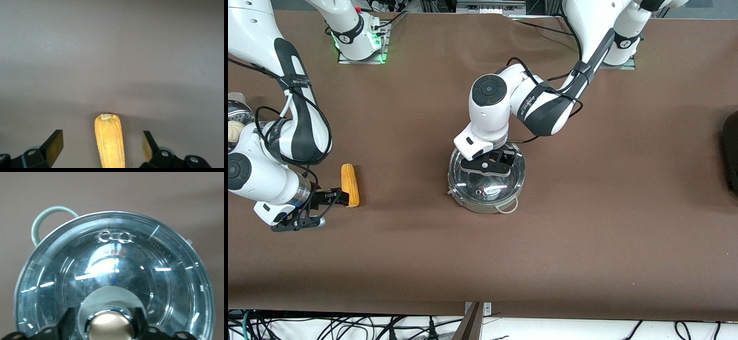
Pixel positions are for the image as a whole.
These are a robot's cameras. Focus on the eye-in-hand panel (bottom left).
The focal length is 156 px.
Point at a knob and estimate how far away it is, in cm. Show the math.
Location: (110, 331)
Edge pixels: (88, 331), (133, 331)
Apparent span = 133 - 88 = 45 px
True span ≈ 3.7 cm
Distance = focal length × true span / apparent span = 156 × 3.7 / 45 = 12.8 cm
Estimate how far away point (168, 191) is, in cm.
31.6
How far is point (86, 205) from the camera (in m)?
0.32
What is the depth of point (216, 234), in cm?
31.4
